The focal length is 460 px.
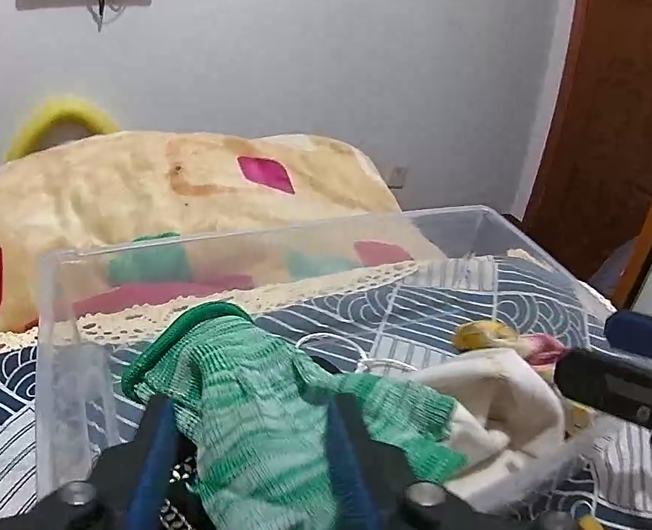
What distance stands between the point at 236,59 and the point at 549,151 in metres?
1.64

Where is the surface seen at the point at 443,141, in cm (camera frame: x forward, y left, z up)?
(194.0, -53.3, 54.7)

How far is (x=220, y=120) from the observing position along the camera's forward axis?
145.5 centimetres

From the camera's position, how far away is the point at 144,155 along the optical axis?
644 mm

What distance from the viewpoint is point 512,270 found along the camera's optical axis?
0.27 m

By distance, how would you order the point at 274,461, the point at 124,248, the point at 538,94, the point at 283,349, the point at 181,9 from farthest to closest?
the point at 538,94
the point at 181,9
the point at 124,248
the point at 283,349
the point at 274,461

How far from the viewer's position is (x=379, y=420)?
0.13 meters

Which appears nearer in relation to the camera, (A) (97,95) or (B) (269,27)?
(A) (97,95)

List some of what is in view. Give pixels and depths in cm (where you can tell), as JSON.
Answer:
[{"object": "green knit glove", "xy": [254, 407], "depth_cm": 12.7}, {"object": "clear plastic bin", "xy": [75, 288]}, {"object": "wooden door", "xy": [618, 72], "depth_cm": 165.3}, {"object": "beige blanket", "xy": [142, 199], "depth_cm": 57.1}]

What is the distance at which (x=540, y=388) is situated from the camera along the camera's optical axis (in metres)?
0.16

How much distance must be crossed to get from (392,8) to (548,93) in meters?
1.05

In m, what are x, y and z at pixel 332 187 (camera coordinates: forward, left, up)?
(0.774, -0.012, 0.131)

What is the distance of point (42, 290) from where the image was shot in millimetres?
154

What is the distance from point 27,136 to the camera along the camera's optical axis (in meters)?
1.14

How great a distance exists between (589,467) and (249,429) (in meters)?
0.20

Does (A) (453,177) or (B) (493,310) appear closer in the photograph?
(B) (493,310)

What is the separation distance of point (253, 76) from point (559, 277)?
1.39m

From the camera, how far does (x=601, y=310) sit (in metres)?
0.21
